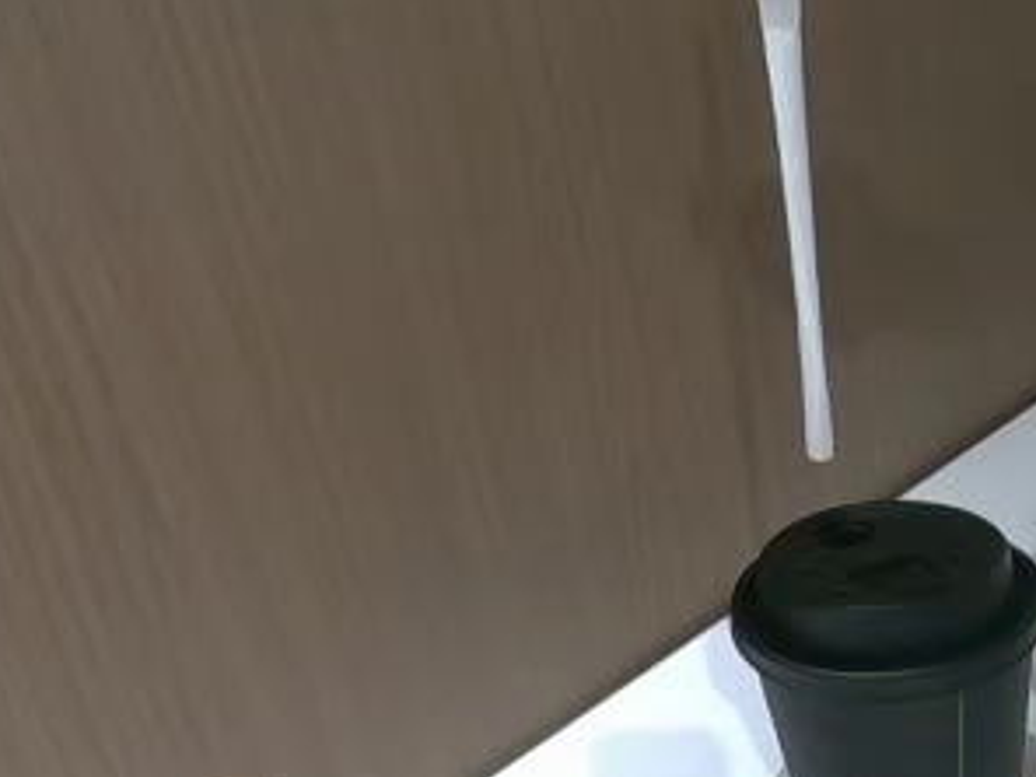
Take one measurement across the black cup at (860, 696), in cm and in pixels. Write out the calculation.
Real size ≈ 7.1 cm
Opposite edges: (768, 696), (1027, 696)
Size in pixels = 1027 − 768 = 259 px
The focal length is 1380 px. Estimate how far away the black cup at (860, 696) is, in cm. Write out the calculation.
Depth = focal length × real size ÷ size in pixels = 1380 × 7.1 ÷ 259 = 37.8 cm
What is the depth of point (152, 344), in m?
0.41
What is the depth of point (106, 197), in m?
0.39
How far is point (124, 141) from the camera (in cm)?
39.3
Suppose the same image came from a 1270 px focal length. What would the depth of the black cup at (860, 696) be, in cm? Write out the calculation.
Depth = focal length × real size ÷ size in pixels = 1270 × 7.1 ÷ 259 = 34.8 cm
